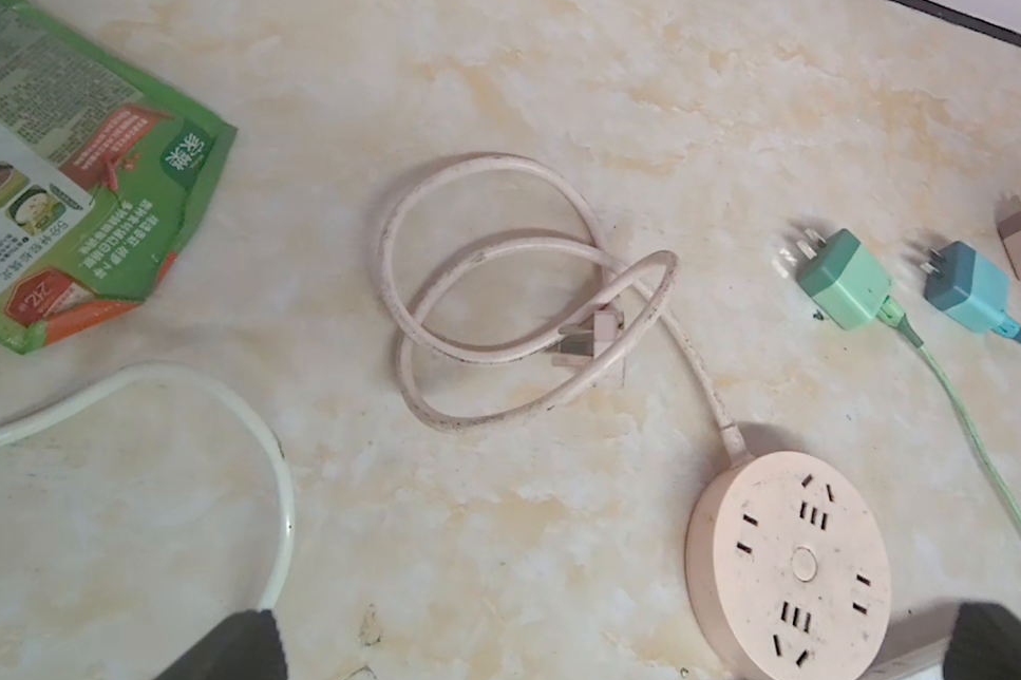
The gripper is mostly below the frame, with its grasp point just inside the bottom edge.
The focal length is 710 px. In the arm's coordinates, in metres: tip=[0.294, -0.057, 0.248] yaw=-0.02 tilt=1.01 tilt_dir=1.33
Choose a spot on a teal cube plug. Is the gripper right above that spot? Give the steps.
Teal cube plug: pixel (848, 285)
Going straight down, the gripper lands at: (407, 662)
Error right in the picture ~ 0.233 m
Error up in the picture ~ 0.187 m
Picture right, in the arm's axes = (cos(yaw), sin(yaw)) = (cos(-0.02), sin(-0.02)) = (1.000, -0.020)
Picture up, in the arm's axes = (-sin(yaw), cos(yaw)) = (0.020, 1.000)
Move = error right * picture right + error up * picture up = 0.233 * (1.000, -0.020) + 0.187 * (0.020, 1.000) = (0.237, 0.182) m
New position = tip + move = (0.294, -0.057) + (0.237, 0.182) = (0.531, 0.125) m
Length of the move = sqrt(0.237**2 + 0.182**2) = 0.299 m
Lined up (within 0.02 m)? 0.299 >= 0.02, so no
